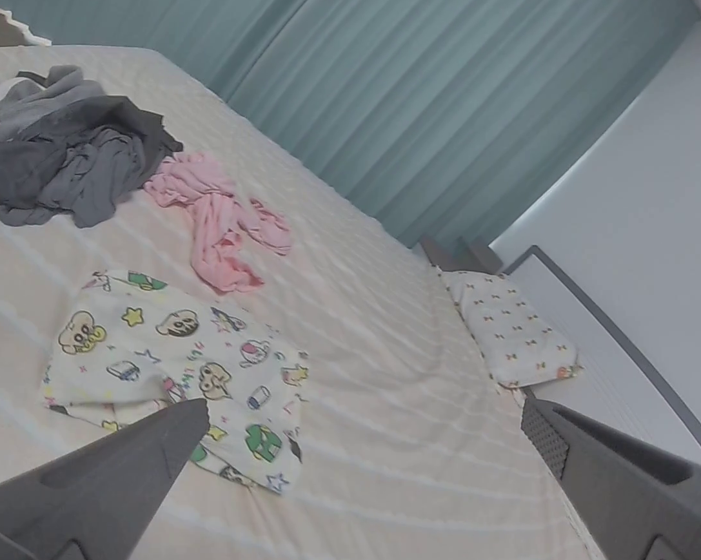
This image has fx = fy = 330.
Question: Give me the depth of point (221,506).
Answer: 29.8 centimeters.

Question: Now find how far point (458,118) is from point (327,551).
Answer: 172.0 centimeters.

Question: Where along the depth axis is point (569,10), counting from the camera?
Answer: 118.8 centimeters.

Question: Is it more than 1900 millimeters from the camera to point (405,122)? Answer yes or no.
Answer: No.

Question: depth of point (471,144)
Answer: 158.5 centimeters.

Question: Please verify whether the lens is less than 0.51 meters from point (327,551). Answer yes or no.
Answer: Yes.

